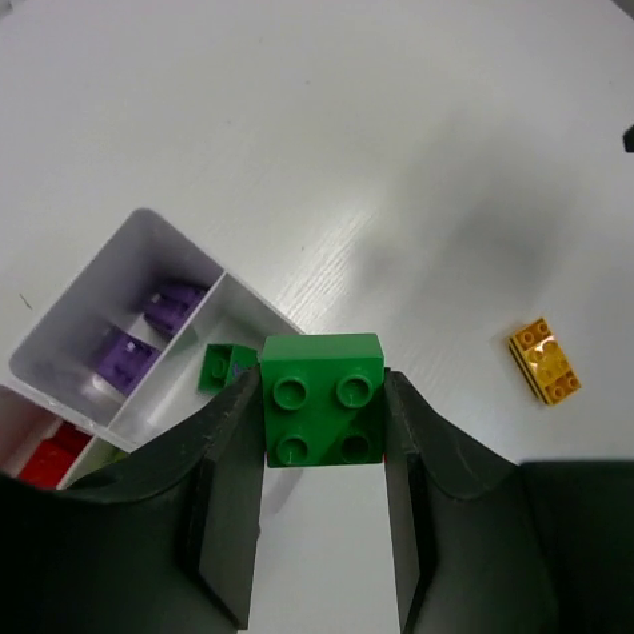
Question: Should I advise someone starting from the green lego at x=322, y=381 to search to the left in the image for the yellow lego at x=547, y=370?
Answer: No

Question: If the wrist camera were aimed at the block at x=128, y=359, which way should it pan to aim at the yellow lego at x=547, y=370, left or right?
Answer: Right

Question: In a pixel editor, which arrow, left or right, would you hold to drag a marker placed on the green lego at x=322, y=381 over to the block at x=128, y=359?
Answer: Left

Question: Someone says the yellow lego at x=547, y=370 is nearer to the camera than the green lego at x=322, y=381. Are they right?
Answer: No

